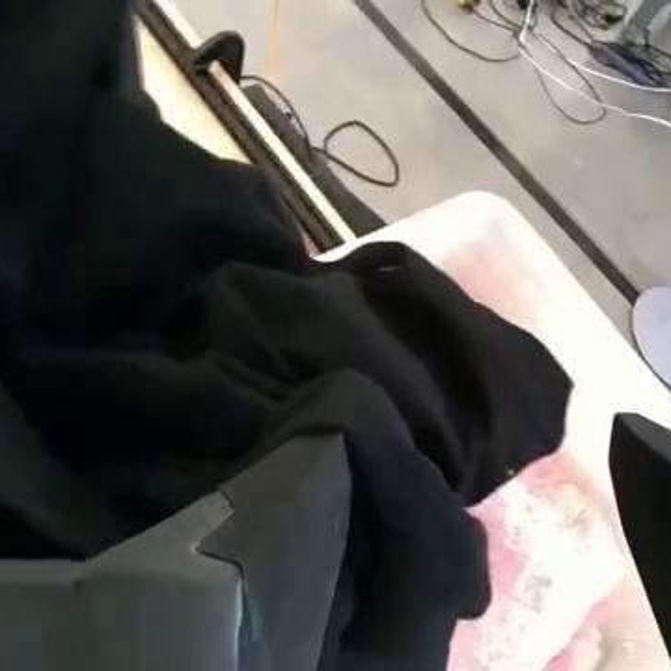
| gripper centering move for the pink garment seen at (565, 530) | right by 8.5 cm, then down by 20.1 cm |
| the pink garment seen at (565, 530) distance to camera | 39.4 cm |
